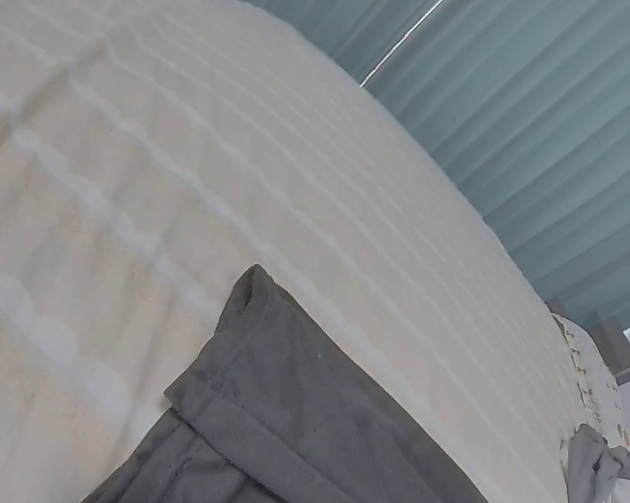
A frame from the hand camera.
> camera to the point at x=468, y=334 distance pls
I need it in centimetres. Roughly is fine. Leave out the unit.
45
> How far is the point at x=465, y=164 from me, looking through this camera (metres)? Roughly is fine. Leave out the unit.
1.55
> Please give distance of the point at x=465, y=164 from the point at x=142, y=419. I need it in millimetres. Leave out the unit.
1664
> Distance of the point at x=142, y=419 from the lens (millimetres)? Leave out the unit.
123
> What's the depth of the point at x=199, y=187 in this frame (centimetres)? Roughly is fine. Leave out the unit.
25
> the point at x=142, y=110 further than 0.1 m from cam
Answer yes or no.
yes
